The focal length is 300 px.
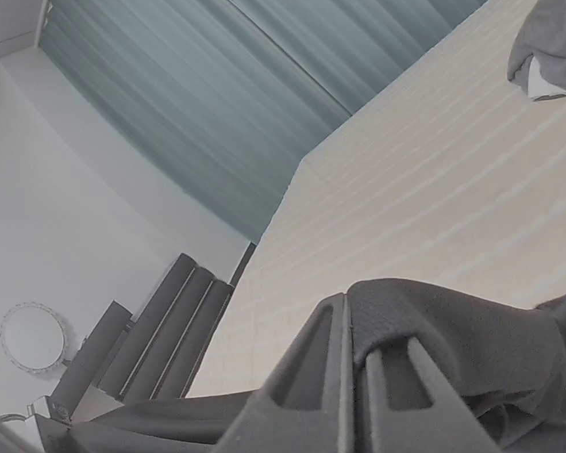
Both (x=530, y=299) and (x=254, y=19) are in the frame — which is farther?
(x=254, y=19)

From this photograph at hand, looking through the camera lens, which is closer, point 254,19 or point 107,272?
point 254,19

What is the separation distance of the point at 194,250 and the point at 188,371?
3.137 feet

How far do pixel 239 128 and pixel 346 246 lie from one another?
160.1cm

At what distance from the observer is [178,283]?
96.86 inches

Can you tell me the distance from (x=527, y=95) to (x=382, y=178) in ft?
1.303

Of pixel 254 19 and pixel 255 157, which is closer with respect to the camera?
pixel 254 19

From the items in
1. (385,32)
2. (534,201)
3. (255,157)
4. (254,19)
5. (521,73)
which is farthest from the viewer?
(255,157)

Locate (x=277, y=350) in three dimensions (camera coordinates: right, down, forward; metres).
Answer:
(-0.017, 0.264, 0.644)

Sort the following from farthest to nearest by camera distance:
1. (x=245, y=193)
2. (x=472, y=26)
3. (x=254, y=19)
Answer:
(x=245, y=193) > (x=254, y=19) > (x=472, y=26)

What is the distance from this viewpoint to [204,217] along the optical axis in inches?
108.49

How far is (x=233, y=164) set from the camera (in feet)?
7.500

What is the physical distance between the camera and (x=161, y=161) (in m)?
2.544

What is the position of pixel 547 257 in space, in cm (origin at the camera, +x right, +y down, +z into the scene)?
(28.6, 5.4, 25.6)

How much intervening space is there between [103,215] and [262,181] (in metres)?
1.455

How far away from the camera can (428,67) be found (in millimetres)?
921

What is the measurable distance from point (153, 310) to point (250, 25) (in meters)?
2.082

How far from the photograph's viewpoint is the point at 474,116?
50.7 centimetres

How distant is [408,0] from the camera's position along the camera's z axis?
3.656 feet

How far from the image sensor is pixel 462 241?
38.4 cm

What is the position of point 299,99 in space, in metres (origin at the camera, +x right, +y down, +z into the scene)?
(0.083, -0.776, 1.726)

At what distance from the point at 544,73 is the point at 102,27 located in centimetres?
268.2

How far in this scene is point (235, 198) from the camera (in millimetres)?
2548
